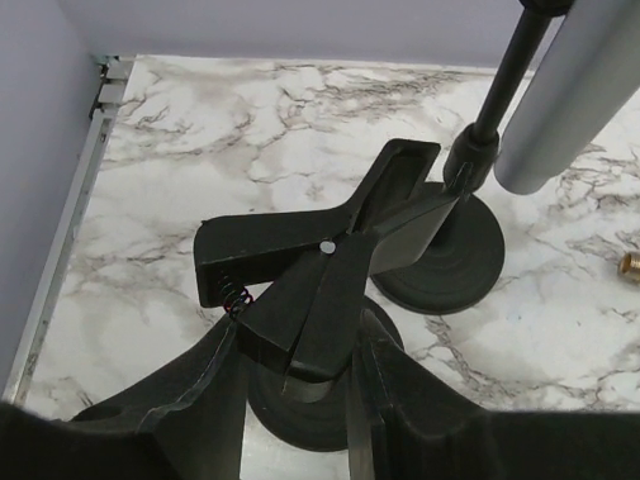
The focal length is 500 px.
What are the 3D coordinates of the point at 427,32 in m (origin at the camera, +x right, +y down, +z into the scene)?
(0.096, -0.185, 0.447)

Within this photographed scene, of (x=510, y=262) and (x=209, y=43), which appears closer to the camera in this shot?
(x=510, y=262)

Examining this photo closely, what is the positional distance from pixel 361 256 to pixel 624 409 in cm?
30.8

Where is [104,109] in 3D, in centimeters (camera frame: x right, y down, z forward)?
(-21.0, -12.7, 48.9)

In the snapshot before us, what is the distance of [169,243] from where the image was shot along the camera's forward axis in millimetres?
406

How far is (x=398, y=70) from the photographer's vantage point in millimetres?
470

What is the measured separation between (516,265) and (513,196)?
6.1 centimetres

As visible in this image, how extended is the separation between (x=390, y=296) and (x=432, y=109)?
0.602 feet

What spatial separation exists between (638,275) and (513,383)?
0.404 feet

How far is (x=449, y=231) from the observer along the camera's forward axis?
0.36m

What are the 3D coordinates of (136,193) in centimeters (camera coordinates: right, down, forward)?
(-15.7, -4.0, 42.7)

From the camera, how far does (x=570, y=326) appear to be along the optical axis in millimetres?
364

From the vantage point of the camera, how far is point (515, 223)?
0.40 metres

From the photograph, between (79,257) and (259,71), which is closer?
(79,257)

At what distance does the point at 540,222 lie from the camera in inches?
15.75

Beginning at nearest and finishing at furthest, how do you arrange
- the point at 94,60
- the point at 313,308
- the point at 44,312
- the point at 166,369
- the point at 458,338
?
the point at 166,369, the point at 313,308, the point at 458,338, the point at 44,312, the point at 94,60

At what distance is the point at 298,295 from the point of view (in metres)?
0.12

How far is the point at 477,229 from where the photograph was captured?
383 mm

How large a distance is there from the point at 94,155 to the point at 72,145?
1.28 inches

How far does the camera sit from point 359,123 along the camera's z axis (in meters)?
0.45

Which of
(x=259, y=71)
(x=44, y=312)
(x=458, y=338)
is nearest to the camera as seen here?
(x=458, y=338)

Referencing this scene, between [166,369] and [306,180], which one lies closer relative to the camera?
[166,369]

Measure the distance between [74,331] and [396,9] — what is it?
0.37 meters
